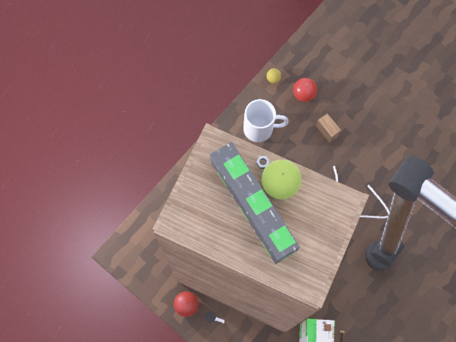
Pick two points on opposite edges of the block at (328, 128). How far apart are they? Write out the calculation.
True size ≈ 6.2 cm
Opposite edges: (320, 118), (335, 136)
Size in the image = sqrt((335 - 320)^2 + (136 - 118)^2) = 23 px
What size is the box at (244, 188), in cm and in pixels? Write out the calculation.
True size ≈ 20.6 cm
Opposite edges: (219, 149), (288, 256)
Size in the image = sqrt((288 - 219)^2 + (256 - 149)^2) = 127 px
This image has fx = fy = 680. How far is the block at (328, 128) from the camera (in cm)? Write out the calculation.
Distance = focal length * true size / size in the image = 680 * 6.2 / 23 = 183.3 cm
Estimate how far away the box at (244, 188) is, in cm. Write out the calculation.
Distance = focal length * true size / size in the image = 680 * 20.6 / 127 = 110.3 cm
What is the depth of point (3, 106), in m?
2.77
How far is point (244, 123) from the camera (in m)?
1.79
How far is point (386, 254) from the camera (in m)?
1.59
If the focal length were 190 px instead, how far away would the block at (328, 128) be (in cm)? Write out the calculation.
Distance = focal length * true size / size in the image = 190 * 6.2 / 23 = 51.2 cm
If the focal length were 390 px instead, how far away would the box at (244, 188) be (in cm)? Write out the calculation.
Distance = focal length * true size / size in the image = 390 * 20.6 / 127 = 63.3 cm
